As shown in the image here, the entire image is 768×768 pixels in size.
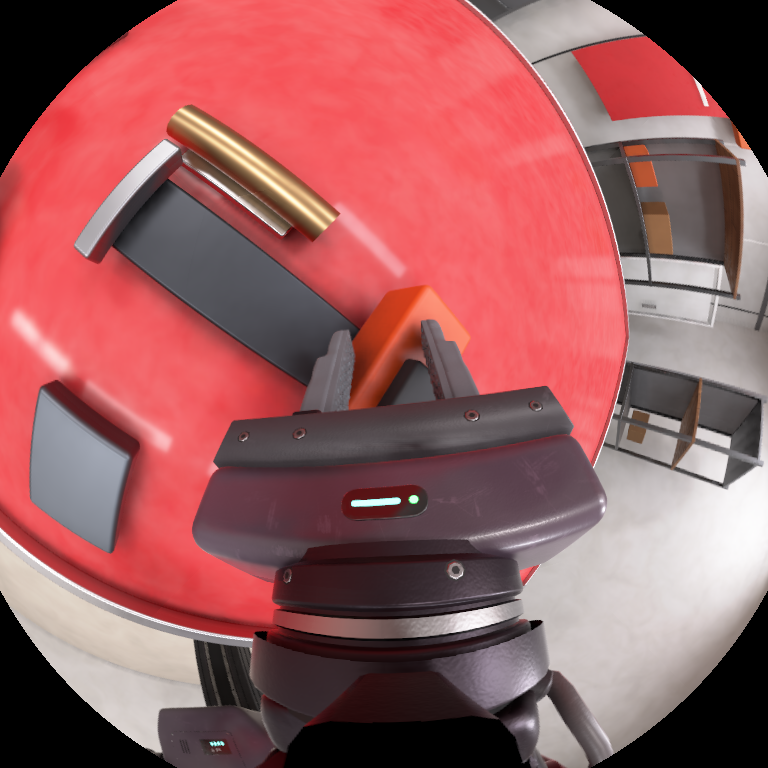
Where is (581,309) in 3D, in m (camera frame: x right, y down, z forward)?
(0.497, -0.188, 0.513)

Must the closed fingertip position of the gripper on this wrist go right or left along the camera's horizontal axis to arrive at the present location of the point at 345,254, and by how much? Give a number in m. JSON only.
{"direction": "left", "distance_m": 0.034}

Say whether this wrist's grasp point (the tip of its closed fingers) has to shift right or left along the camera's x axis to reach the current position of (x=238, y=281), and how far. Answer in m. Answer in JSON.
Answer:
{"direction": "left", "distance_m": 0.096}

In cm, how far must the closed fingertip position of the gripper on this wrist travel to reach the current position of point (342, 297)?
7.3

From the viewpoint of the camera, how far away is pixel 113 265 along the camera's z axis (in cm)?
10.3

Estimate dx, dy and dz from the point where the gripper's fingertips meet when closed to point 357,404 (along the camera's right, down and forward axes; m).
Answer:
(-0.017, 0.040, -0.012)

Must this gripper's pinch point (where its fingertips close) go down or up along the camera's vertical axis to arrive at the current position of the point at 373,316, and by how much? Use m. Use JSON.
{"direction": "up", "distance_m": 0.022}

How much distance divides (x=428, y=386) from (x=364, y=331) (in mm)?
64

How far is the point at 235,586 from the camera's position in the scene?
197mm

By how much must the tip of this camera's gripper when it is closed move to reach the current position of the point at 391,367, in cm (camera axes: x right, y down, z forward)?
(0.3, 1.8, -0.5)

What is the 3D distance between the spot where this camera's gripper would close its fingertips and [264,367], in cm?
9.7

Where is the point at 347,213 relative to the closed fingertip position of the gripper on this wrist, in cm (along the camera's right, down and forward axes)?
(-3.3, -11.9, 3.1)

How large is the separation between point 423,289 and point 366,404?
0.267ft

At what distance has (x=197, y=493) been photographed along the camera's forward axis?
0.557 feet

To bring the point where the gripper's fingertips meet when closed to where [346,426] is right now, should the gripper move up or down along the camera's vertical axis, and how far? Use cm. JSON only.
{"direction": "down", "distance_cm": 4.0}

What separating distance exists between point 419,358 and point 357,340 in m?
0.048

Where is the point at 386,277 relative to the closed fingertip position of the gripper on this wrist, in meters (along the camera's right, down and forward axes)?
(0.001, -0.068, 0.064)

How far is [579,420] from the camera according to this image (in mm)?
651

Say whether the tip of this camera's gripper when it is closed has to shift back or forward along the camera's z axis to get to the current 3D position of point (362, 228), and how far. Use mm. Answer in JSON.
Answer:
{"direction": "forward", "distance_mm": 41}

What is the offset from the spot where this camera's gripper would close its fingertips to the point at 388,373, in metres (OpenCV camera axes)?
(0.001, 0.022, -0.005)
